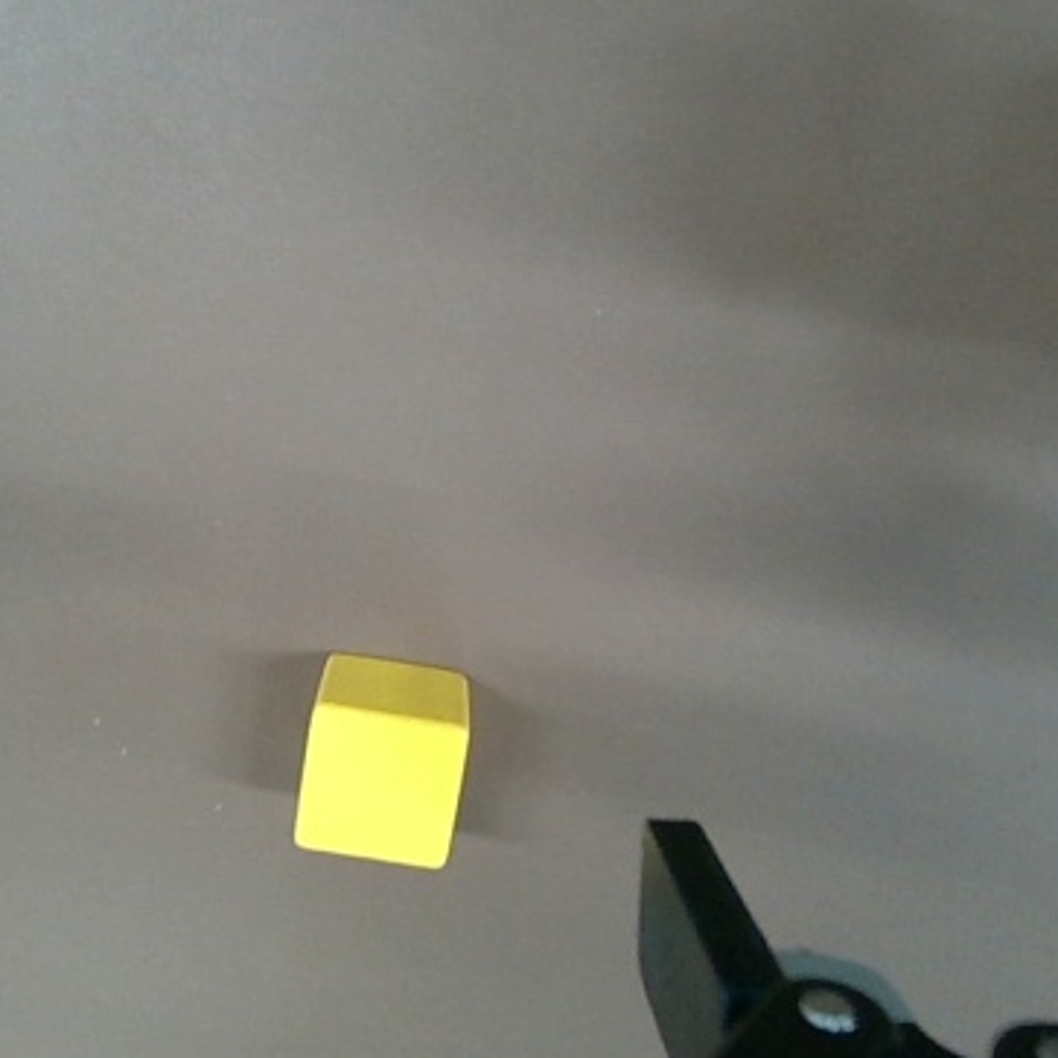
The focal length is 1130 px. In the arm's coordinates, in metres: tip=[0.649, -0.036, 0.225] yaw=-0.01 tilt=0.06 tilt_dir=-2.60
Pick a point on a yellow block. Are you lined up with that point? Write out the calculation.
Yellow block: at (392, 724)
Where the gripper would land: (391, 511)
Error right in the picture ≈ 0.002 m
Error up in the picture ≈ -0.058 m
Picture right, in the arm's axes = (cos(yaw), sin(yaw)) = (cos(-0.01), sin(-0.01)) = (1.000, -0.010)
Picture up, in the arm's axes = (-sin(yaw), cos(yaw)) = (0.010, 1.000)
Move = error right · picture right + error up · picture up = 0.002 · (1.000, -0.010) + (-0.058) · (0.010, 1.000) = (0.001, -0.058) m
Goal = tip + move = (0.649, -0.036) + (0.001, -0.058) = (0.650, -0.094) m
Length of the move = √(0.001² + (-0.058)²) = 0.058 m
Lined up (within 0.02 m)? 0.058 ≥ 0.02, so no
